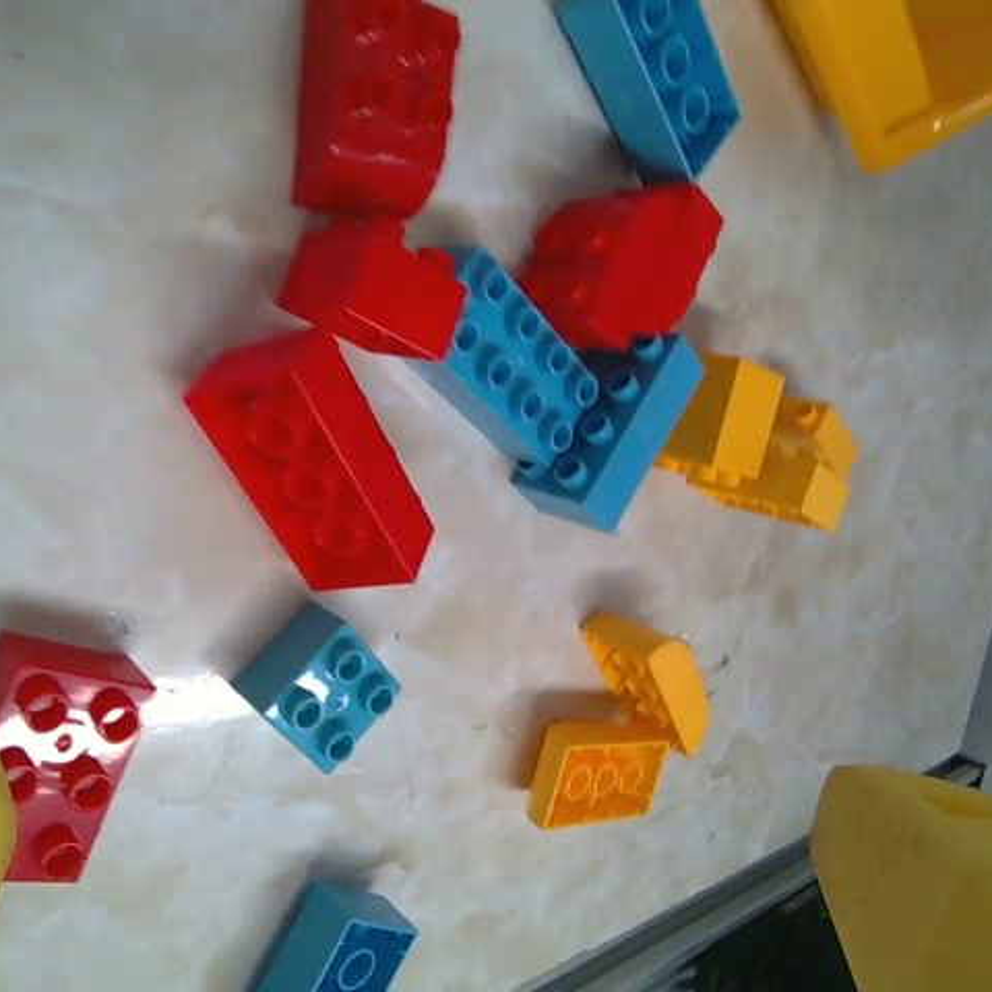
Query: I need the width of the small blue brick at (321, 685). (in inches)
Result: Maybe 1.4 inches.
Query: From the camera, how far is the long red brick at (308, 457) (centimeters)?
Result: About 18.6 centimeters from the camera.
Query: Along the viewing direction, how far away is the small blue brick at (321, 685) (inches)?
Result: Its depth is about 8.3 inches.
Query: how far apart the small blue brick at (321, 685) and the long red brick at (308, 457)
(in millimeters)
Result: Roughly 62 millimeters in a straight line.
